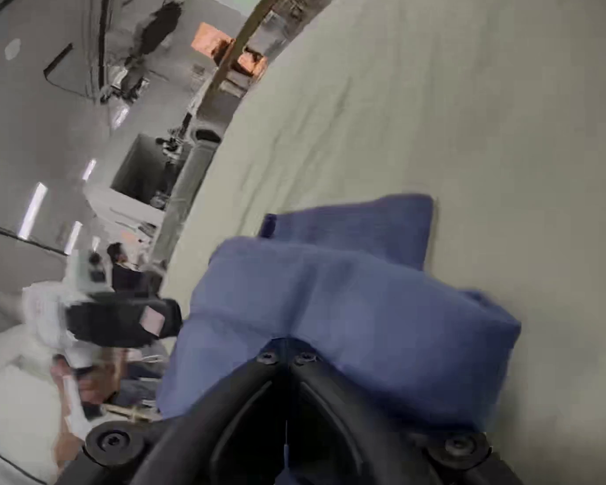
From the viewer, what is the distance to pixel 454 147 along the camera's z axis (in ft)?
0.332

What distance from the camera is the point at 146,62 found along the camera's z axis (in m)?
5.249

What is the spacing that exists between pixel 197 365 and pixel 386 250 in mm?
138

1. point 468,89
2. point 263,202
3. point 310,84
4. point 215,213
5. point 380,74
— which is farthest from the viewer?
point 215,213

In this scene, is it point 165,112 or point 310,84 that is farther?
point 165,112

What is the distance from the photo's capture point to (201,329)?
159mm

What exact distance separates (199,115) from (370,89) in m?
2.700

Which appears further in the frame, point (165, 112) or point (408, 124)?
point (165, 112)

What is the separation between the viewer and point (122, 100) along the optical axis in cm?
529.9

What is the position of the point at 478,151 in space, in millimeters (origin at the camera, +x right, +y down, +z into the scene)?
(80, -40, 90)

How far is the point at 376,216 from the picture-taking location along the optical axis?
0.419ft

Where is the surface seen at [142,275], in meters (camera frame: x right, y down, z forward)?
(-1.256, 0.268, 1.679)

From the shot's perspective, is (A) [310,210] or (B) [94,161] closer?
(A) [310,210]

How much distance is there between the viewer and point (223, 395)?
0.070 meters

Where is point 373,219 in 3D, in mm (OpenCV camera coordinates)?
(38, -12, 129)

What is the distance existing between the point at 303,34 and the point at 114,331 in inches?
37.16

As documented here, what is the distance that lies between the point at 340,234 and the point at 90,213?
8.004 metres

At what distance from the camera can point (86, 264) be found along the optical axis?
0.198 m

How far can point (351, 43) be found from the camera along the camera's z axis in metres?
0.262

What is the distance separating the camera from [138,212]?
5.856 metres

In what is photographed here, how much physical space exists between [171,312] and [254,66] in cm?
813.6

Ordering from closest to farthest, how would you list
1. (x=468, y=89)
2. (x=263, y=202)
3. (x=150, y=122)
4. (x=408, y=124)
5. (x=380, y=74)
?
(x=468, y=89) < (x=408, y=124) < (x=380, y=74) < (x=263, y=202) < (x=150, y=122)

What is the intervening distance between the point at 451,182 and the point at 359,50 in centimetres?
23.7
